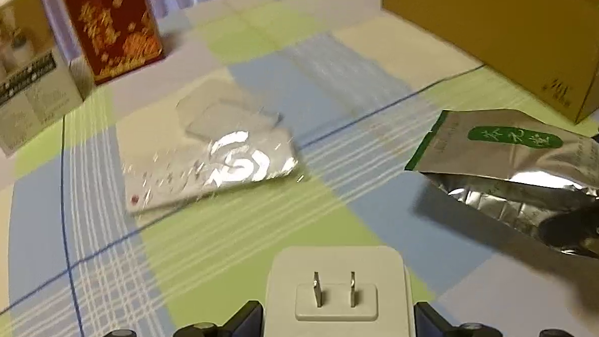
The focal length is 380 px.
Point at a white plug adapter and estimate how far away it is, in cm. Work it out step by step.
Location: (337, 310)
Opposite edges: (264, 319), (413, 319)
Size in pixels = 413 - 264 = 149 px
Physical size ≈ 5.5 cm
Distance = focal length · physical size / size in pixels = 380 · 5.5 / 149 = 14.0 cm
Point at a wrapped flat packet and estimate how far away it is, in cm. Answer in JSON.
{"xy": [211, 169], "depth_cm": 28.3}
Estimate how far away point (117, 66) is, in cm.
40.3
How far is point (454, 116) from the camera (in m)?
0.25
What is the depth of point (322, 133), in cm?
32.7
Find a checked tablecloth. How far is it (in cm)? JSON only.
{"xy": [196, 259], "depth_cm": 25.2}
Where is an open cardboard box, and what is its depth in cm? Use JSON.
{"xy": [513, 18], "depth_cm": 32.4}
